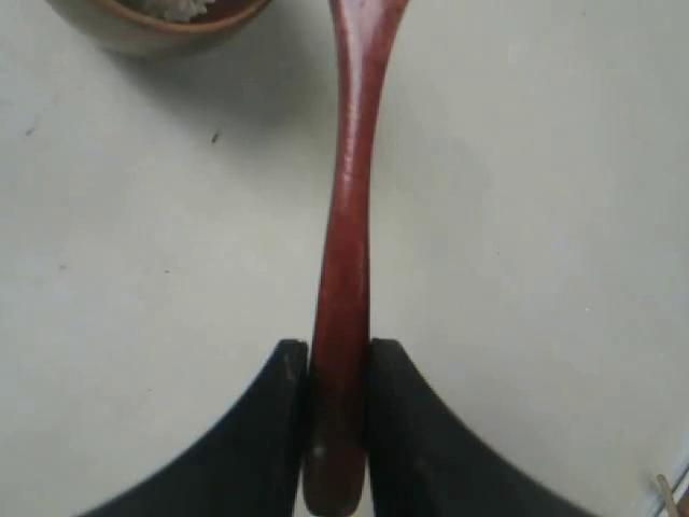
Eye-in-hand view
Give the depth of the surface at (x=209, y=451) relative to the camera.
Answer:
Roughly 0.073 m.
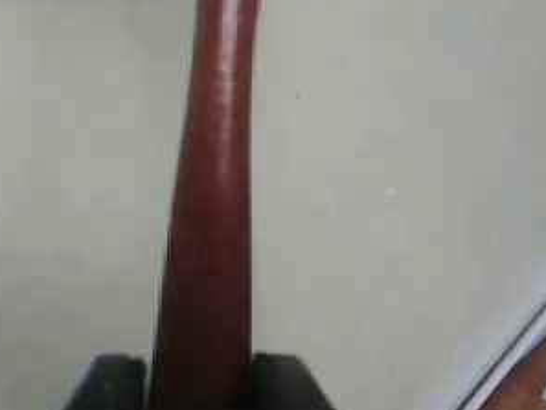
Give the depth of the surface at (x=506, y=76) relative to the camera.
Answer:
Roughly 0.425 m.
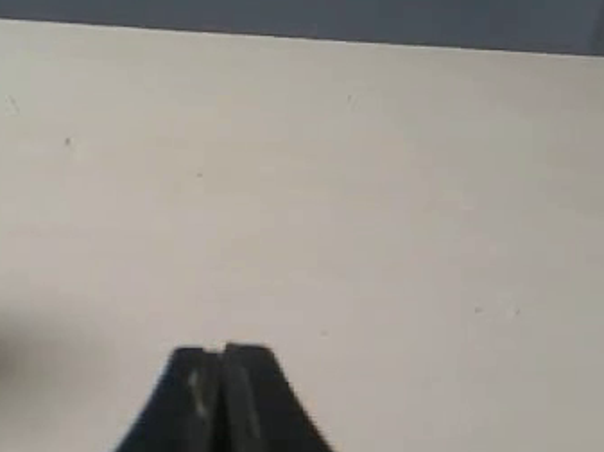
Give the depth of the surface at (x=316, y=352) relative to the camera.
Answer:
Roughly 0.407 m.
